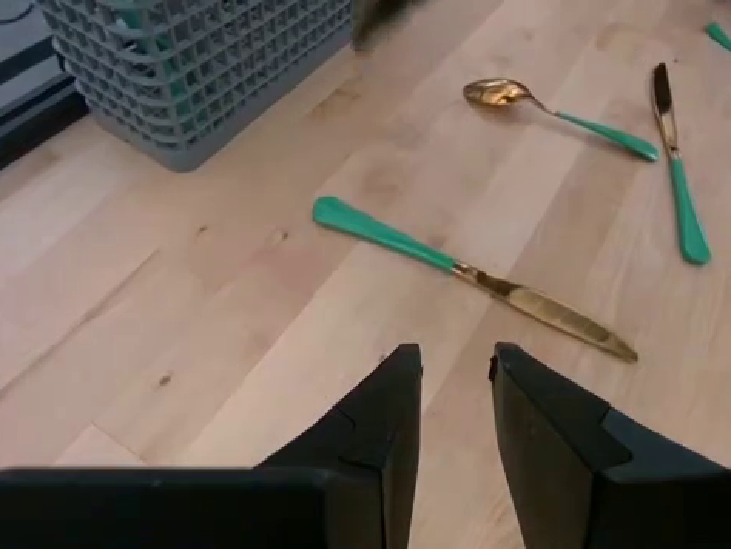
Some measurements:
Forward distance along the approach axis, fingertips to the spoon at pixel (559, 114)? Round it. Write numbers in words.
Thirty-four centimetres.
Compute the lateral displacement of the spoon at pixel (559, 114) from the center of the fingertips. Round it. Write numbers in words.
Right eleven centimetres.
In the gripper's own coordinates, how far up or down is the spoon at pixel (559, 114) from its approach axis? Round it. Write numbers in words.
Up four centimetres.
